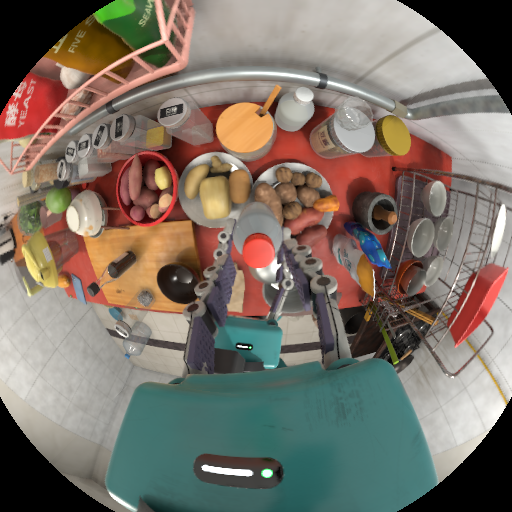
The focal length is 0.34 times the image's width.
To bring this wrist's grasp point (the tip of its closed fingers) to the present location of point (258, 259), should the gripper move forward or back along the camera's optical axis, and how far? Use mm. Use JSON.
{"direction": "forward", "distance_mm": 26}

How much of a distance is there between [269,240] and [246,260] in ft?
0.10

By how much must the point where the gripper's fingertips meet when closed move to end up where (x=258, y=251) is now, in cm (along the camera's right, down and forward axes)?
(0.0, -1.4, 2.3)

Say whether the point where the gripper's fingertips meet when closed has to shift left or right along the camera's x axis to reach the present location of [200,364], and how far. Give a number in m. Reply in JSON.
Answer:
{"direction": "left", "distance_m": 0.027}

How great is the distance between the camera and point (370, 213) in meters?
0.32

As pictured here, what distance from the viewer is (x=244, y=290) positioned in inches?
19.48

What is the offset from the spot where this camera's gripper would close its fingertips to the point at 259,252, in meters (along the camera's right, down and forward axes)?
(0.001, -0.013, 0.023)

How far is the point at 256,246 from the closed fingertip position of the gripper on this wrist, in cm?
2.8

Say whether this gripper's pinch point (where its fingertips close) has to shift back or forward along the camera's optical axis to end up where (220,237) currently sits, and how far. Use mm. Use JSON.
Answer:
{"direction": "forward", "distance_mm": 68}

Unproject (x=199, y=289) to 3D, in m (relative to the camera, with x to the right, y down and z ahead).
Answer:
(-0.039, 0.023, 0.115)

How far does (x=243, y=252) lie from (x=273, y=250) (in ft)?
0.10

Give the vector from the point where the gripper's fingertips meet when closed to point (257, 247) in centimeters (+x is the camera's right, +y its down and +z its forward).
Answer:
(-0.1, -1.8, 2.1)

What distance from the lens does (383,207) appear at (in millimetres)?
353

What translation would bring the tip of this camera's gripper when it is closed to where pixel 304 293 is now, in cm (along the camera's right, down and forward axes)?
(2.5, 1.2, -5.3)

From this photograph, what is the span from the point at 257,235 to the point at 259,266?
31mm

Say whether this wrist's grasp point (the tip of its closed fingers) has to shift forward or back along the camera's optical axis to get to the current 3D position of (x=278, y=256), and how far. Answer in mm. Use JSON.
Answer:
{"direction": "forward", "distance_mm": 86}

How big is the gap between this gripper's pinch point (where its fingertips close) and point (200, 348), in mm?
89

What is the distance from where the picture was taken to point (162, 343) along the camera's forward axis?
1.88m

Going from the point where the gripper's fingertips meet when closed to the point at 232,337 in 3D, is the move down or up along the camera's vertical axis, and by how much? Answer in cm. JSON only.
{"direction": "down", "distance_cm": 7.7}

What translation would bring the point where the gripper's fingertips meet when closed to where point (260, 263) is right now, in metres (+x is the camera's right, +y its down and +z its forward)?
(0.002, -0.002, 0.028)
